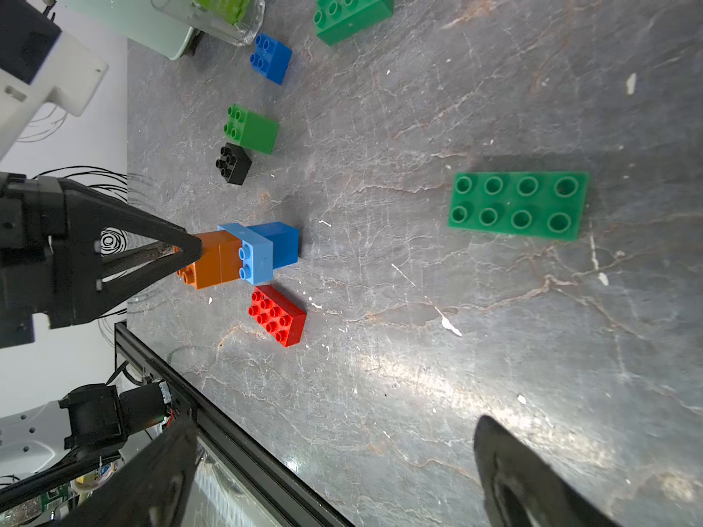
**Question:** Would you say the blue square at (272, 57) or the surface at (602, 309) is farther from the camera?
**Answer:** the blue square at (272, 57)

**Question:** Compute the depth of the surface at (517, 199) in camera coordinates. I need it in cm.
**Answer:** roughly 16.5 cm

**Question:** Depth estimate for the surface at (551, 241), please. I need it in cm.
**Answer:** roughly 17.3 cm

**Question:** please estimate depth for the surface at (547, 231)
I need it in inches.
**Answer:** roughly 6.2 in

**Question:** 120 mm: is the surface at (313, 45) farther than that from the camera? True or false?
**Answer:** true

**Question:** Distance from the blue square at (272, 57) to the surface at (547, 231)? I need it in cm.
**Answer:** roughly 27.5 cm

